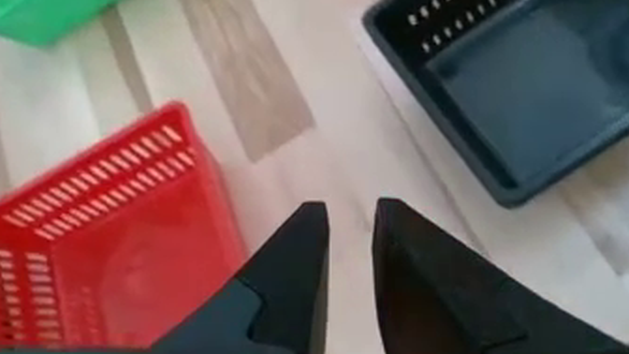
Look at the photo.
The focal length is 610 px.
Prompt: In this picture, how far from the camera is the surface at 437,326?
Response: 7.4 cm.

Prompt: Measure the surface at 508,195 to the surface at 540,214, straight line.
Response: 6.4 cm.

Prompt: Camera distance of the surface at 540,214?
Response: 29.8 cm.

Prompt: Report the depth value at the surface at 551,182.
Response: 24.6 cm.

Prompt: please estimate depth for the surface at 424,236
Response: 8.9 cm.

Prompt: Can you tell if the surface at 579,233 is more than 39 cm away from the camera? Yes or no?
Response: No.

